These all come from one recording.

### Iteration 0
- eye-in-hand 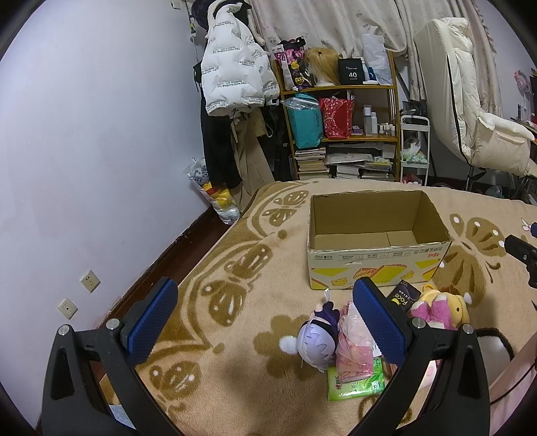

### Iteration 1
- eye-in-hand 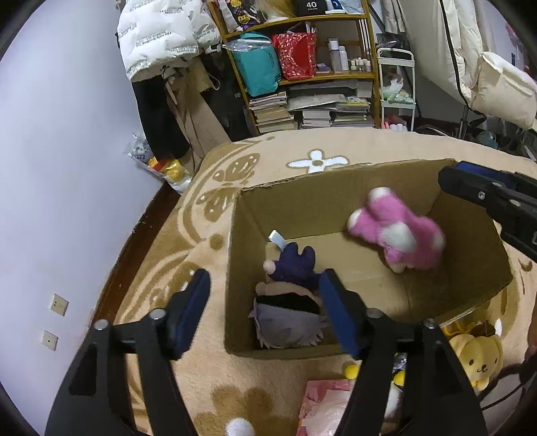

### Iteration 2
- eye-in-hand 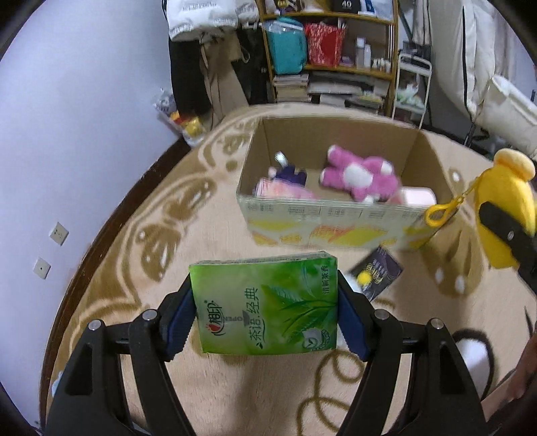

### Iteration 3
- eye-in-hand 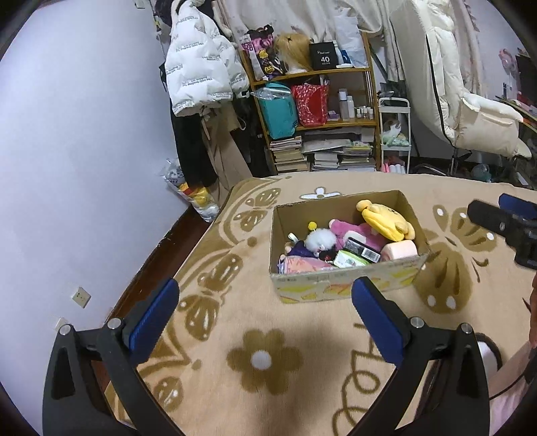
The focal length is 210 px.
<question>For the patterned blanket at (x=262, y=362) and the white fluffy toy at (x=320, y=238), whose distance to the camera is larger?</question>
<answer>white fluffy toy</answer>
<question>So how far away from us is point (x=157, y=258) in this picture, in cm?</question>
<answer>114.4</answer>
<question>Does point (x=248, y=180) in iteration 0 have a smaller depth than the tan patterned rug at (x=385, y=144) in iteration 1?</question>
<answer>Nope.</answer>
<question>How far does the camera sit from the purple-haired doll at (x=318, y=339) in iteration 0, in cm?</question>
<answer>21.9</answer>
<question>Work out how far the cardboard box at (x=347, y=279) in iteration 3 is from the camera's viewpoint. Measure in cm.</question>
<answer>27.2</answer>
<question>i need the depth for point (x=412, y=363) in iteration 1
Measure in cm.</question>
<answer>4.9</answer>
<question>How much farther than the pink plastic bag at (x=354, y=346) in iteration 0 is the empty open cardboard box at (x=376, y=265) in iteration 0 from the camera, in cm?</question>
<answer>6.1</answer>
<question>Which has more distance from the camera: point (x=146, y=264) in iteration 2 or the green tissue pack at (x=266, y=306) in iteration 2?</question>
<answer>point (x=146, y=264) in iteration 2</answer>
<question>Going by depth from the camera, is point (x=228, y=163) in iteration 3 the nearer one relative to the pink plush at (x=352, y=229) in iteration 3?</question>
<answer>Nope.</answer>
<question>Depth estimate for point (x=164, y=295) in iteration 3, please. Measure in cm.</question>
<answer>8.5</answer>
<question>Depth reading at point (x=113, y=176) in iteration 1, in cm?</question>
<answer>83.2</answer>
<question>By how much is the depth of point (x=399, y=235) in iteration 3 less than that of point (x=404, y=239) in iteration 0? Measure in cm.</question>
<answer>9.5</answer>
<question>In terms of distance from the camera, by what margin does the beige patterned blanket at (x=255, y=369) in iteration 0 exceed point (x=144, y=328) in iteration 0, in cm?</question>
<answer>18.3</answer>
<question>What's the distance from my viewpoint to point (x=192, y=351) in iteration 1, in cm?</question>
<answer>21.1</answer>
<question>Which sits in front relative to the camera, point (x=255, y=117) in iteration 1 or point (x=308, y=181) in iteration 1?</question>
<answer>point (x=308, y=181) in iteration 1</answer>
